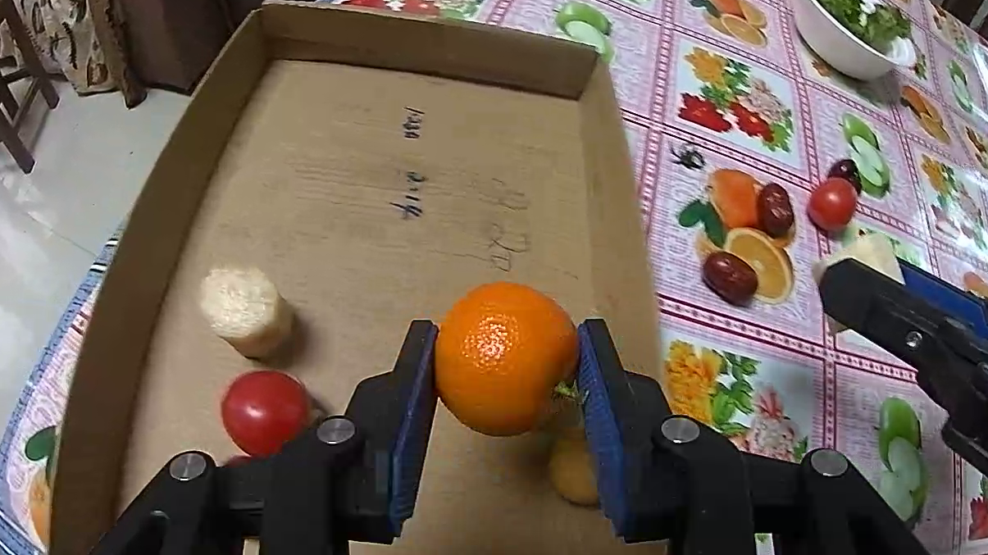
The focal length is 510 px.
1. If you flipped this picture across its horizontal axis, on which side of the yellow-green fruit seen at x=570, y=456 would the red tomato seen at x=265, y=404 be: right or left?
left
2. Someone faces the lens and wants the red tomato seen at x=265, y=404. Starting from the orange seen at x=506, y=341, which way should they reach, their left or right?
right
3. Which direction should the yellow-green fruit seen at x=570, y=456 be pushed, toward the camera or away from the camera, so it ends up the same distance from the lens as the orange seen at x=506, y=341?
toward the camera
